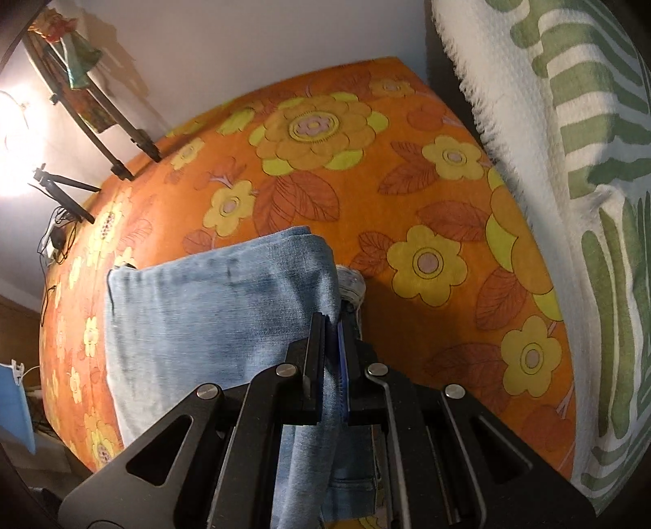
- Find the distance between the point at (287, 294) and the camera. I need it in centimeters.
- 14.1 centimeters
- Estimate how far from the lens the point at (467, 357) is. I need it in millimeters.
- 155 millimeters
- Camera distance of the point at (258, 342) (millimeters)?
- 136 millimeters
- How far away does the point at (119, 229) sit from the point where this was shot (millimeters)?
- 311 millimeters
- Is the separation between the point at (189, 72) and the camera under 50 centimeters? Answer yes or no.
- yes
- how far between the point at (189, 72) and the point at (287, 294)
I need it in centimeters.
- 42.7 centimeters
